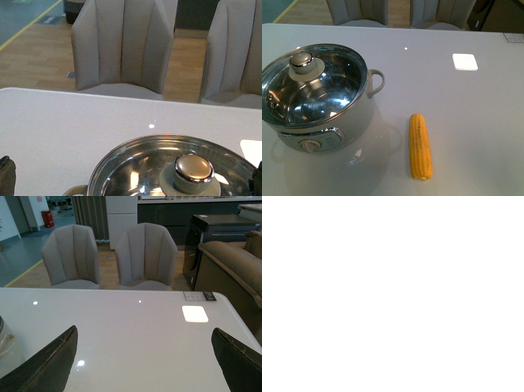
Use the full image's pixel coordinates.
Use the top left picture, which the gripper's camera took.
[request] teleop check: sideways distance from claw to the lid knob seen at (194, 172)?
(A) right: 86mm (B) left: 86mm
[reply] (A) right: 86mm
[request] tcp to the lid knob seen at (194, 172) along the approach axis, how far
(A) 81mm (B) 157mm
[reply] (B) 157mm
